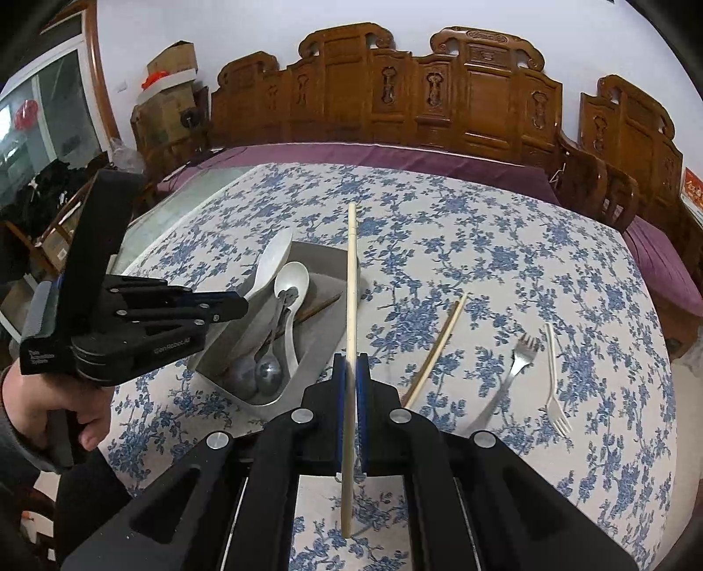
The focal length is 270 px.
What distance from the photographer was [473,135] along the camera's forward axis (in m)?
0.950

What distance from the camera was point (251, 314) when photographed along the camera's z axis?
330 mm

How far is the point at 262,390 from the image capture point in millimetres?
267

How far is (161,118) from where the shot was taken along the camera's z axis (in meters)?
1.183

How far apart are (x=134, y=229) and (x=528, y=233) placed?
1022mm

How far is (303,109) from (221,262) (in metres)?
1.242

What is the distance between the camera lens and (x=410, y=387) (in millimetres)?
256

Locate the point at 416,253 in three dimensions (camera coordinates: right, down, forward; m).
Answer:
(0.100, -0.065, 0.395)

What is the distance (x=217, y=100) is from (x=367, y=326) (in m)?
1.992

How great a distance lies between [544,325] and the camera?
0.282 m

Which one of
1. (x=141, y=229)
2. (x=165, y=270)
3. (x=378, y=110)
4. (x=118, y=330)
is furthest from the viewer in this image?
(x=378, y=110)

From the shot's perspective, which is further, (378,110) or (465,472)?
(378,110)

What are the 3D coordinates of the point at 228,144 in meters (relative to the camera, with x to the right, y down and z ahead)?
(-0.841, -1.053, 1.528)

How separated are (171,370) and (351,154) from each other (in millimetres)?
1055

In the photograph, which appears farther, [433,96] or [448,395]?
[433,96]

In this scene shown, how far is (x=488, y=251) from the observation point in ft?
1.267

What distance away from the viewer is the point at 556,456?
0.176m

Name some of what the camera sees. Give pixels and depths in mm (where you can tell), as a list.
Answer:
- white ladle (292, 281): 341 mm
- white plastic fork (556, 410): 209 mm
- grey tray (325, 264): 356 mm
- dark chopstick (323, 305): 336 mm
- metal fork (516, 363): 255 mm
- pale chopstick (352, 281)
